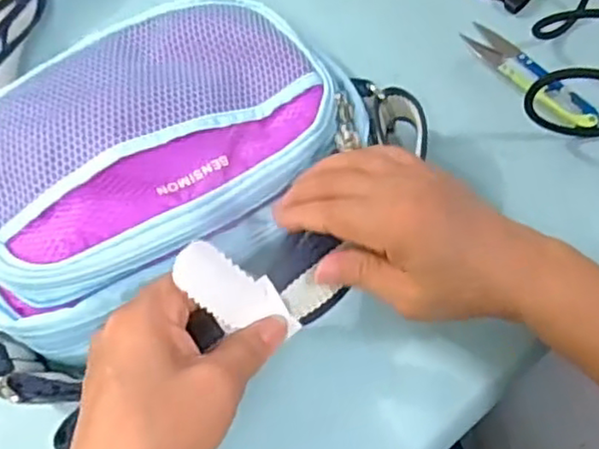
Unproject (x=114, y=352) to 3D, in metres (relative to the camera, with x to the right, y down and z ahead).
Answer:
(-0.071, 0.051, 0.295)

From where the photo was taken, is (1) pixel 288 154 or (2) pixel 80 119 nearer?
(1) pixel 288 154

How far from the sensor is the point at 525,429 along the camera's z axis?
50.8cm

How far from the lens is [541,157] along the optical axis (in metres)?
0.413

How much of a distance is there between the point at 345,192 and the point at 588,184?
167 mm

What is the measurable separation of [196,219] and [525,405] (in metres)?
0.305

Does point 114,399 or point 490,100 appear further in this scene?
point 490,100

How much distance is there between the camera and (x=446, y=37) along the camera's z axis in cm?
46.5

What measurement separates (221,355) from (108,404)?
46 mm

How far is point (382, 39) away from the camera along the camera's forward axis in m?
0.475

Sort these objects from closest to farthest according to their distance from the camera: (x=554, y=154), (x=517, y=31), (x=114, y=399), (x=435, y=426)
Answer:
(x=114, y=399) < (x=435, y=426) < (x=554, y=154) < (x=517, y=31)

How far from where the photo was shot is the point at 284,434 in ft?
1.182

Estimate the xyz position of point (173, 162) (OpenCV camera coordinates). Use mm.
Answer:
(-62, -33, 370)

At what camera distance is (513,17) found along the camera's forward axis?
18.26 inches

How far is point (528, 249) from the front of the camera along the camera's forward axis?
311 millimetres

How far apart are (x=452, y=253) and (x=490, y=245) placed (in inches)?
0.74

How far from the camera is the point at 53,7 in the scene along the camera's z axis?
19.95 inches

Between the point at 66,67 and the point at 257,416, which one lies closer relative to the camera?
the point at 257,416

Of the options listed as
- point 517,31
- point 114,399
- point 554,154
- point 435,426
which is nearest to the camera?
point 114,399

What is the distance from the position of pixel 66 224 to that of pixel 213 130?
0.085m

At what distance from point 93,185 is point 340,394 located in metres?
0.164

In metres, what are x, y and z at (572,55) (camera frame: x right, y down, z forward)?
(0.192, -0.119, 0.440)

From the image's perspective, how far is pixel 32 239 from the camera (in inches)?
14.11
